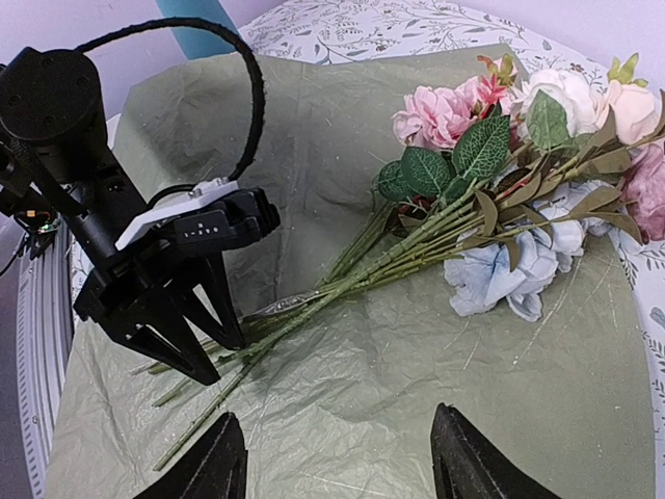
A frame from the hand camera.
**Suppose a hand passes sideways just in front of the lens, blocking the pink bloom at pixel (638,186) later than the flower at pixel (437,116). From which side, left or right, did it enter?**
Left.

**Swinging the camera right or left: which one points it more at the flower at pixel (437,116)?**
Right.

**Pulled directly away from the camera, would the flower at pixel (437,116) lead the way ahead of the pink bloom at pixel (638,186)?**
Yes.

